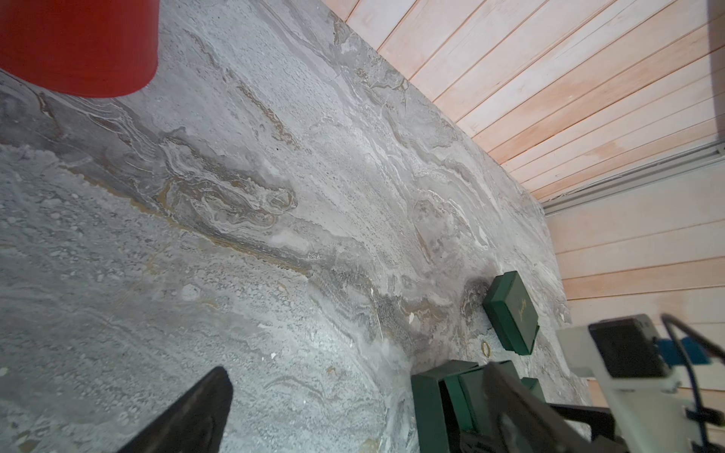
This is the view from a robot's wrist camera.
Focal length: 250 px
If the red cup were knocked straight sideways toward the closer of the photo's left and right edges, which edge would it head for, left or right? Answer: Left.
When the red cup is dragged toward the photo's centre, which side of it trails, right or left? Answer: Left.
